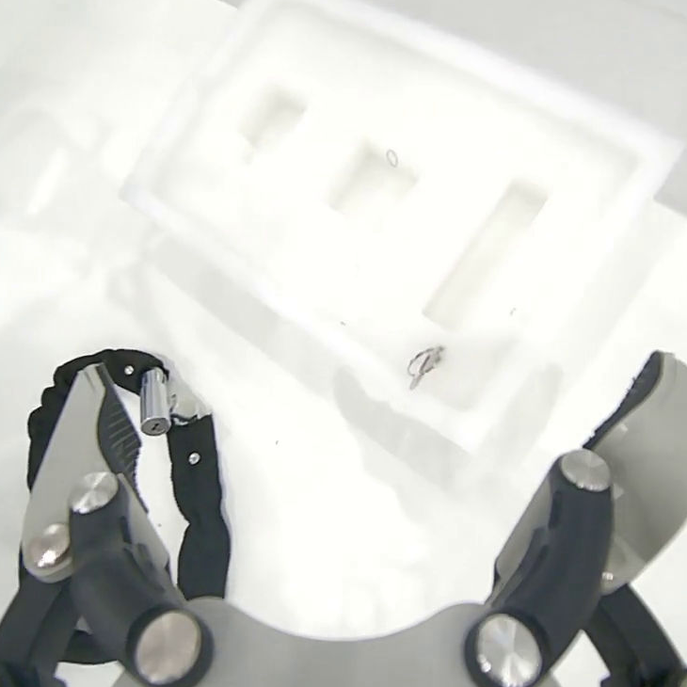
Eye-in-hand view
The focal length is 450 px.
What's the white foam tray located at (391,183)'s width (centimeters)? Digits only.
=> 20.4
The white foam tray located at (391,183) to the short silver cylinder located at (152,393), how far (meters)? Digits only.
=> 0.211
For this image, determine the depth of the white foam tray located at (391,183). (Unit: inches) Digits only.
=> 11.3
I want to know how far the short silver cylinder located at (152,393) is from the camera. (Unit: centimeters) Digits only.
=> 30.4
